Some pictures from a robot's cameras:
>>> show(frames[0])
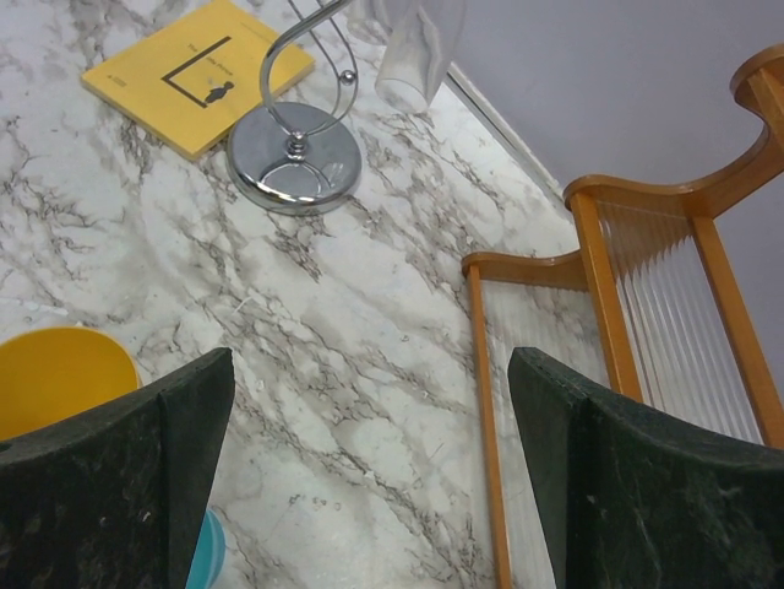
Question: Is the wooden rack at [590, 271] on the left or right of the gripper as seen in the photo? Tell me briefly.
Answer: The wooden rack at [590, 271]? right.

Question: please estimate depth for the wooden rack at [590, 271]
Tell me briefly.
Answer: Roughly 37.5 centimeters from the viewpoint.

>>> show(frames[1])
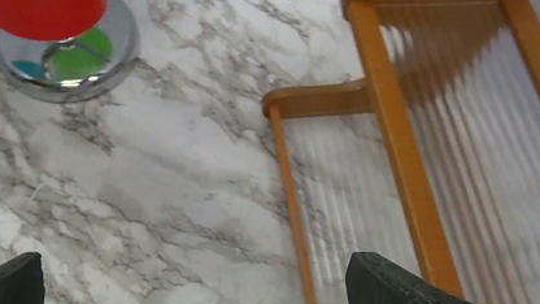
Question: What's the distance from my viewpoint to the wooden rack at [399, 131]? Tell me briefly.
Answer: Looks like 33.4 centimeters.

